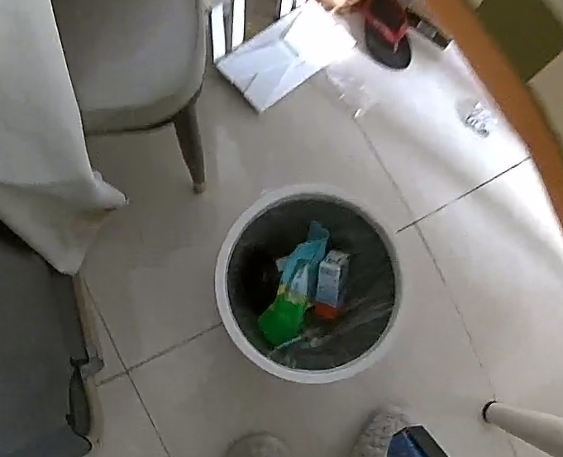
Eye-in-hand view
**Question:** Is a grey chair in the frame?
**Answer:** Yes

**Question:** Is the distance from the camera to the slipper at <386, 24> greater than the distance to pixel <115, 344>?
**Answer:** Yes

**Question:** Is pixel <449, 88> in excess of 200 centimeters from the lens?
**Answer:** No

